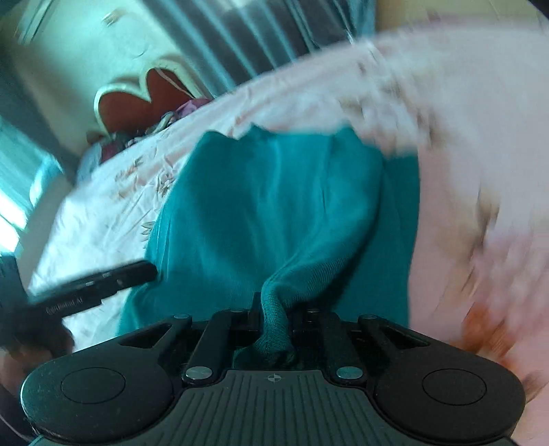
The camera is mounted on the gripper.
Input: Please tell me the depth of the red heart-shaped panel at (144,96) as seen from the camera. Tell me briefly.
Output: The red heart-shaped panel at (144,96) sits about 153.7 cm away.
Input: Please tell me the depth of the teal garment at (275,206) as seen from the camera. Tell me briefly.
Output: The teal garment at (275,206) sits about 22.1 cm away.
Input: Please tell me the depth of point (261,270) as seen from the camera. Tell me briefly.
Output: Point (261,270) sits about 19.2 cm away.
Input: Please tell me the depth of point (407,352) as seen from the camera. Tell me briefly.
Output: Point (407,352) sits about 6.2 cm away.
Input: Please tell me the depth of point (335,20) as seen from the camera. Tell me briefly.
Output: Point (335,20) sits about 99.0 cm away.
Input: Please tell me the depth of point (91,224) as seen from the camera. Tell me briefly.
Output: Point (91,224) sits about 53.3 cm away.
Input: Between point (352,61) and point (353,311), which is nearer the lens? Tell me briefly.
Output: That's point (353,311).
